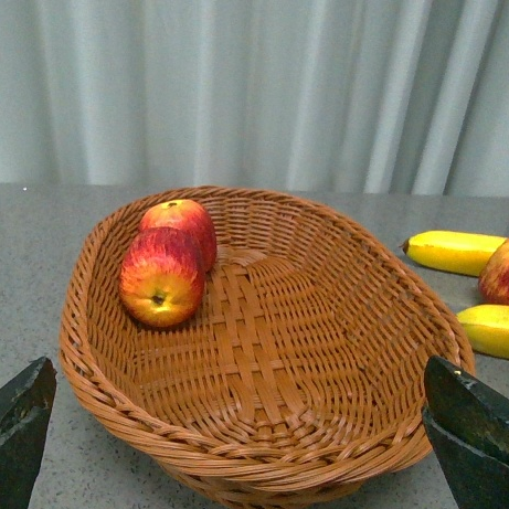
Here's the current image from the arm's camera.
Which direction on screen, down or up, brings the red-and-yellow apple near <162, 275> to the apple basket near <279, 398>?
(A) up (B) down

B

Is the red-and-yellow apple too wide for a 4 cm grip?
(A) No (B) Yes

B

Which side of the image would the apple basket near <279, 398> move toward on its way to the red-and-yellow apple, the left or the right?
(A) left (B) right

A

